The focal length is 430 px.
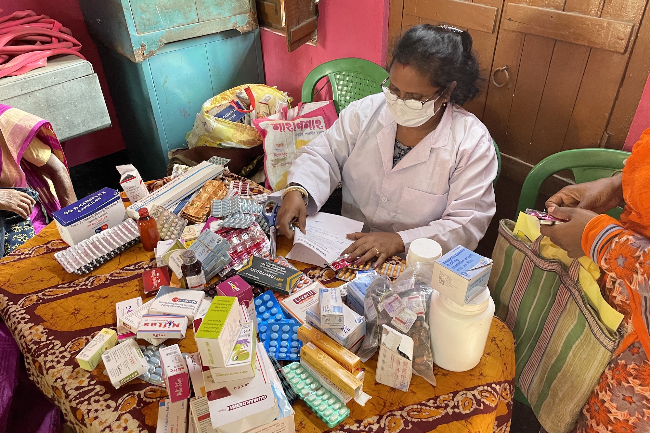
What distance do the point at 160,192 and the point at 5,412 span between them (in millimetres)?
942

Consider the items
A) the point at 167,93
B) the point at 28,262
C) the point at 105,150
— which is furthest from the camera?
the point at 105,150

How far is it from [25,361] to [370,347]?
99 cm

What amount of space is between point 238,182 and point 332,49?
4.42 feet

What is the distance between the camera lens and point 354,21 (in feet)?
8.16

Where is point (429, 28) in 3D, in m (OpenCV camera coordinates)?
(0.38, -0.69, 1.56)

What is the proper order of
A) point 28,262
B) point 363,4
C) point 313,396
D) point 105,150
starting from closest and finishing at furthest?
point 313,396, point 28,262, point 363,4, point 105,150

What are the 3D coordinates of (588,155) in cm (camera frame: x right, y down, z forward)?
(97, -23, 158)

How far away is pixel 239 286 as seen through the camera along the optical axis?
47.5 inches

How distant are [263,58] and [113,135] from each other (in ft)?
4.90

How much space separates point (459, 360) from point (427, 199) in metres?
0.78

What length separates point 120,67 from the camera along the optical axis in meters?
3.00

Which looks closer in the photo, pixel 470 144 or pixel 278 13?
pixel 470 144

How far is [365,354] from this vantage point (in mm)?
1096

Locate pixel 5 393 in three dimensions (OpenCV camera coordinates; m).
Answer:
(-1.15, 0.64, 1.55)

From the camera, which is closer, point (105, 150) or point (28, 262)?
point (28, 262)

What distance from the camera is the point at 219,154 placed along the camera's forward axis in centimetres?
263

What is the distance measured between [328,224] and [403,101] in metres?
0.52

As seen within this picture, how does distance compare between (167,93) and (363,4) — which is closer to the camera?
(363,4)

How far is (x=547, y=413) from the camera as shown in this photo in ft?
4.00

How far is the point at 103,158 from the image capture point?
12.1 ft

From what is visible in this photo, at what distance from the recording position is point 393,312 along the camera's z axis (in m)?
1.01

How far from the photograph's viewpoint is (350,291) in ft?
3.94
